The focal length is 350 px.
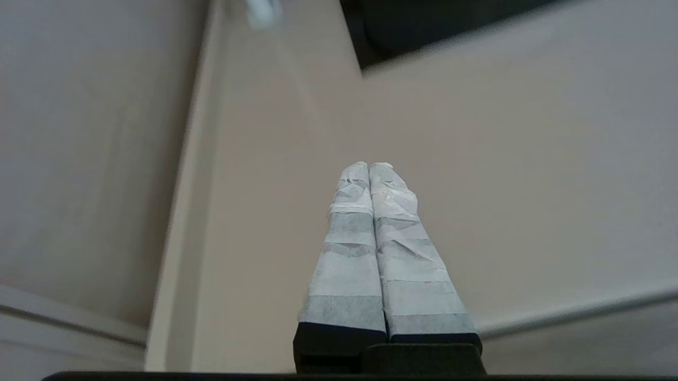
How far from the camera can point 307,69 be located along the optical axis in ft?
1.34

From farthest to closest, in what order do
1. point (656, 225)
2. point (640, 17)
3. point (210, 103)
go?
1. point (210, 103)
2. point (640, 17)
3. point (656, 225)

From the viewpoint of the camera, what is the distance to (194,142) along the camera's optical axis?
37.3cm

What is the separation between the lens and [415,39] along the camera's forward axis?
0.38 m

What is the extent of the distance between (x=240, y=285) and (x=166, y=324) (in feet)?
0.20

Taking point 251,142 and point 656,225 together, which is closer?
point 656,225

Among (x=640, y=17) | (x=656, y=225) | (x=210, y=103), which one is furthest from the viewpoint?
(x=210, y=103)

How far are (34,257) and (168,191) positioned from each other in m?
0.14

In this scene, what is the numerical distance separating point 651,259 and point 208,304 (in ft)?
1.03

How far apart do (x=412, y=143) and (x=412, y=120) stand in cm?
2.8

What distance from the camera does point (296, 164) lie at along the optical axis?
337 millimetres

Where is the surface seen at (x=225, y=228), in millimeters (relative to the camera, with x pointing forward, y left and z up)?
(323, 106, -31)

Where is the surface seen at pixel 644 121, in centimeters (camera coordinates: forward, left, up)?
(25.3, -22.5, 5.4)

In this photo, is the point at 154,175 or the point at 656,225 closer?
the point at 656,225

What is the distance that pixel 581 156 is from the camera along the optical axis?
0.833 feet

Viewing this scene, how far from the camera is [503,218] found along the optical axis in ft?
0.81

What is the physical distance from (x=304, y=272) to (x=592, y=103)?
0.873 feet

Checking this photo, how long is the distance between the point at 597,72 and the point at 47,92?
45.4 cm

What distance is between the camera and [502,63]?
32.3 centimetres

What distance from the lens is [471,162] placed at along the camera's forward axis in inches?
11.02

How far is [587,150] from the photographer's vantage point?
255mm

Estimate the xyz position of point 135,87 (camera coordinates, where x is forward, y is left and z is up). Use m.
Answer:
(0.371, 0.220, 0.117)

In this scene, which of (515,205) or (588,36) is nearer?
(515,205)
